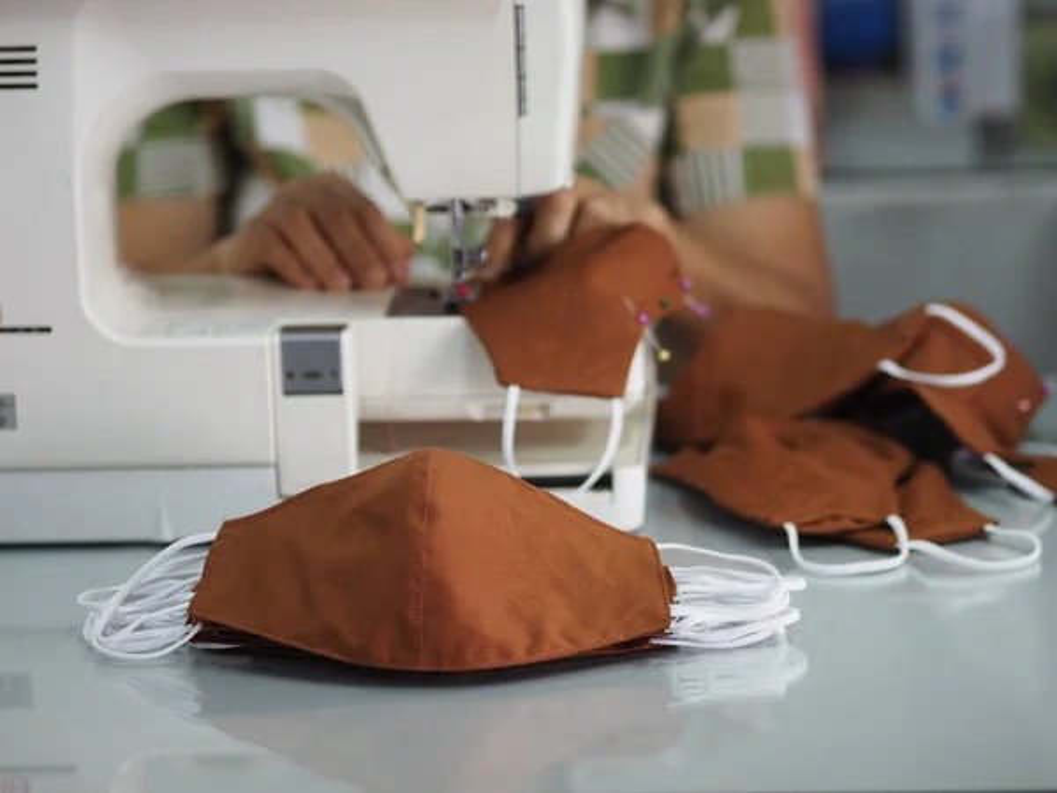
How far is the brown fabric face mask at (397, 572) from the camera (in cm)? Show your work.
Opposite edges: (89, 589), (804, 585)
Physical size ≈ 30.5 cm
Size in pixels = √((804 − 89)² + (589 − 585)²) = 715 px
Focal length ≈ 2390 px
Depth = focal length × physical size / size in pixels = 2390 × 30.5 / 715 = 102.0 cm
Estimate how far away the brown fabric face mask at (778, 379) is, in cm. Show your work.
Opposite edges: (665, 397), (932, 320)
Physical size ≈ 15.6 cm
Size in pixels = √((932 − 665)² + (397 − 320)²) = 278 px
Depth = focal length × physical size / size in pixels = 2390 × 15.6 / 278 = 134.1 cm
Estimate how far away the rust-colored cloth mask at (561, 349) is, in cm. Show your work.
Opposite edges: (653, 231), (511, 472)
Physical size ≈ 13.8 cm
Size in pixels = √((653 − 511)² + (472 − 231)²) = 280 px
Depth = focal length × physical size / size in pixels = 2390 × 13.8 / 280 = 117.8 cm
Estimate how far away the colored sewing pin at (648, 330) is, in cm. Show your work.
Opposite edges: (626, 297), (667, 362)
Physical size ≈ 3.9 cm
Size in pixels = √((667 − 626)² + (362 − 297)²) = 77 px
Depth = focal length × physical size / size in pixels = 2390 × 3.9 / 77 = 121.1 cm
